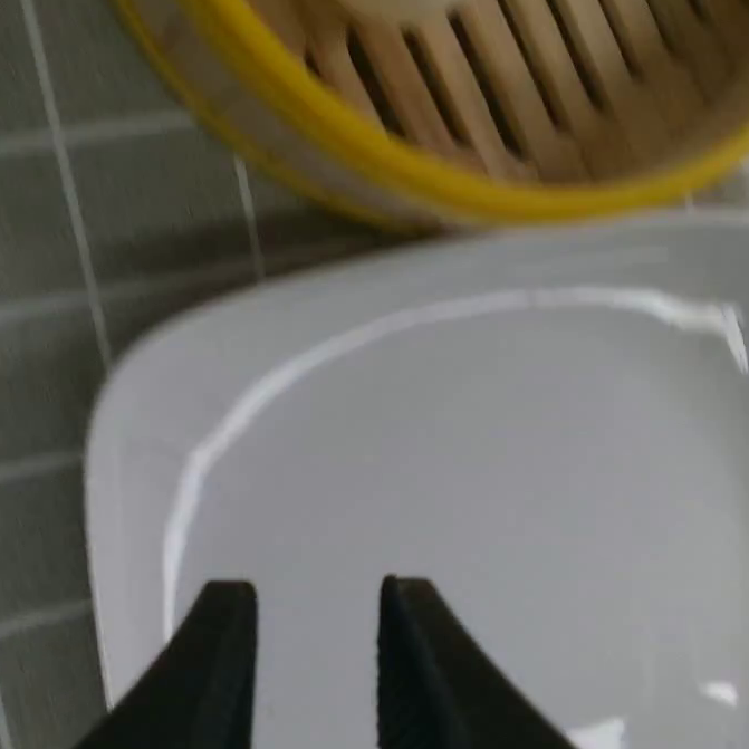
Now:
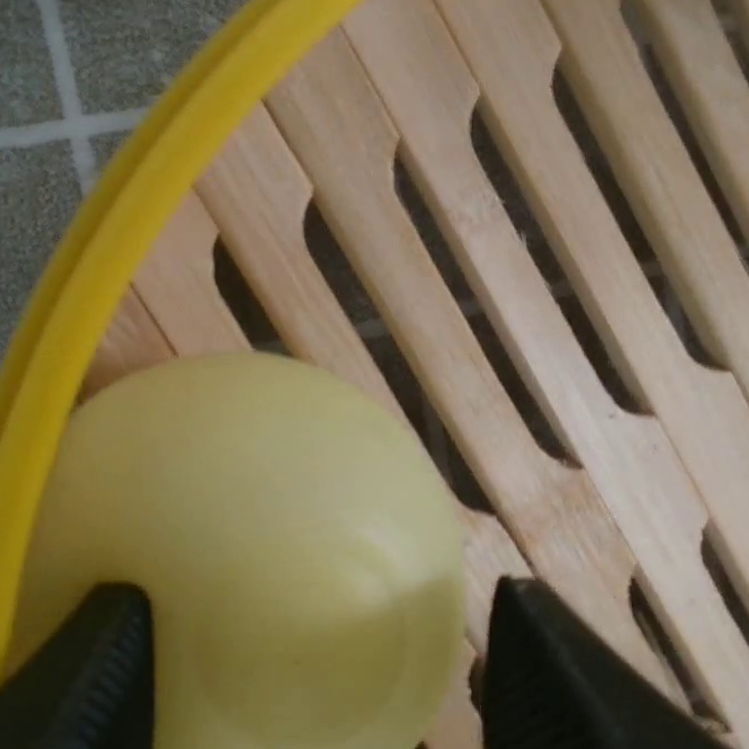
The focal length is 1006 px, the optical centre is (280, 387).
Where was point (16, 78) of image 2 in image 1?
out of view
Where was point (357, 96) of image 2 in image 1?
out of view
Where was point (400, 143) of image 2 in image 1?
out of view
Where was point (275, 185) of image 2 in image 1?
out of view
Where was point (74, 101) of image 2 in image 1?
out of view
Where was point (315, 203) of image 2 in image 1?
out of view
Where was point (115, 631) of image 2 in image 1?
on the gripper
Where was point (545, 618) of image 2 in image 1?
on the gripper
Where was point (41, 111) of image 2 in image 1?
out of view
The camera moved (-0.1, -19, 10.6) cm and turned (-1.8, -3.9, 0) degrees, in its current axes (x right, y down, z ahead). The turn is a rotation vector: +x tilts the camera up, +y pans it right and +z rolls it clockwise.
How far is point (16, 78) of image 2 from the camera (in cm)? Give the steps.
In image 1: out of view, so can't triangulate
Depth by eye ≈ 15.6 cm
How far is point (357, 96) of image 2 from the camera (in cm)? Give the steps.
In image 1: out of view, so can't triangulate
Depth by eye ≈ 13.9 cm
